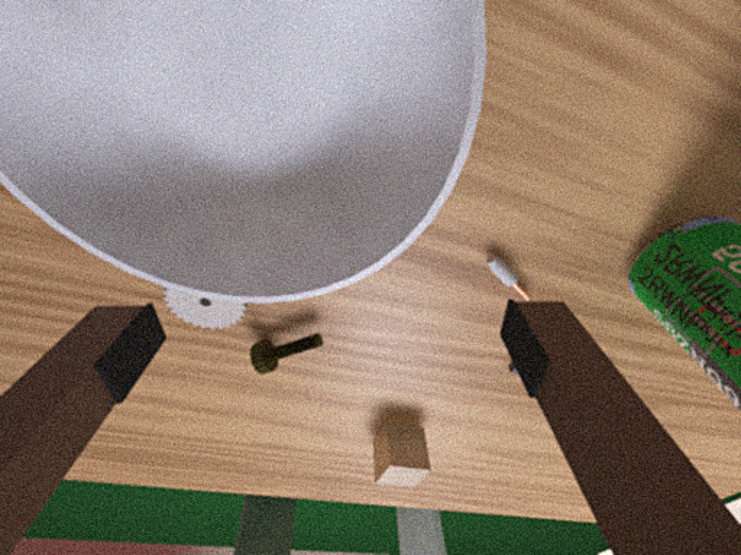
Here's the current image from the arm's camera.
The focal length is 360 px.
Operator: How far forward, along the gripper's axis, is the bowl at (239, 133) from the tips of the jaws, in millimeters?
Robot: Close to 62 mm.
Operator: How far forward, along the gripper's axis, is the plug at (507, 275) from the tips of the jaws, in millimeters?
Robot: Close to 70 mm.
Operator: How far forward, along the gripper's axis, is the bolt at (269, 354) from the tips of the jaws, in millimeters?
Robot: Close to 69 mm.
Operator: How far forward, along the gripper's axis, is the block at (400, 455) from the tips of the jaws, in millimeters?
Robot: Close to 71 mm.
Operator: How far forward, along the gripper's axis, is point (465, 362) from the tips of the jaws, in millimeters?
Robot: Close to 87 mm.
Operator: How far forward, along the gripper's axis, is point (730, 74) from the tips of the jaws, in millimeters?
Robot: Close to 69 mm.
